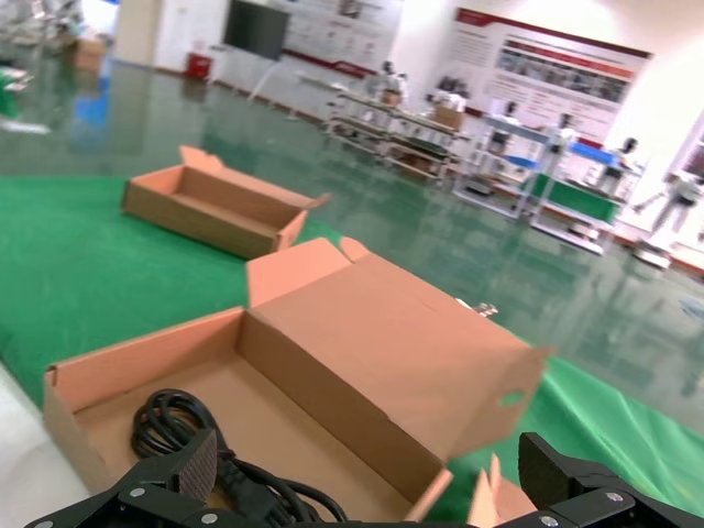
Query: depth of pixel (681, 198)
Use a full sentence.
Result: The distance from the camera to pixel (681, 198) comes out to 473 cm.
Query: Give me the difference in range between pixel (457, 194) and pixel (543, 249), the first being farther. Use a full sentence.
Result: With pixel (543, 249) set to zero depth, pixel (457, 194) sits at 113 cm.
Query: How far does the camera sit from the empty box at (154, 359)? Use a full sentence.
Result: The empty box at (154, 359) lies at roughly 36 cm from the camera.
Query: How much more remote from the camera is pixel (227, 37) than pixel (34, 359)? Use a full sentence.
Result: With pixel (34, 359) set to zero depth, pixel (227, 37) sits at 589 cm.
